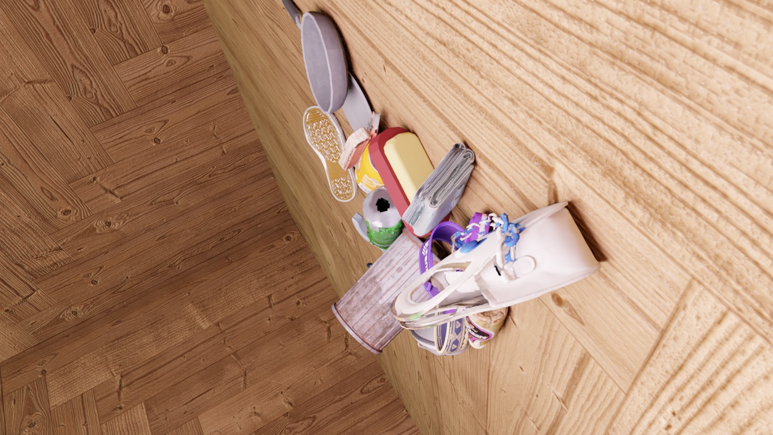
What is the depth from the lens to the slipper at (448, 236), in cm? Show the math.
Edges: (488, 214), (425, 290)
Actual size parallel to the image plane ≈ 14.4 cm
Size in pixels = √((488 − 425)² + (290 − 214)²) = 99 px
Focal length ≈ 550 px
Distance from the camera = focal length × actual size ÷ size in pixels = 550 × 14.4 ÷ 99 = 80.0 cm
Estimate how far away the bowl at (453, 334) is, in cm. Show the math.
Edges: (451, 320), (451, 354)
Actual size parallel to the image plane ≈ 6.2 cm
Size in pixels = 354 − 320 = 34 px
Distance from the camera = focal length × actual size ÷ size in pixels = 550 × 6.2 ÷ 34 = 100.3 cm
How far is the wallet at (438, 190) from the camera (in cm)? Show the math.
Edges: (472, 150), (409, 228)
Actual size parallel to the image plane ≈ 13.2 cm
Size in pixels = √((472 − 409)² + (228 − 150)²) = 100 px
Distance from the camera = focal length × actual size ÷ size in pixels = 550 × 13.2 ÷ 100 = 72.6 cm
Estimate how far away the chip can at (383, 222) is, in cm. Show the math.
Edges: (369, 193), (391, 244)
Actual size parallel to the image plane ≈ 10.1 cm
Size in pixels = √((391 − 369)² + (244 − 193)²) = 56 px
Distance from the camera = focal length × actual size ÷ size in pixels = 550 × 10.1 ÷ 56 = 99.2 cm
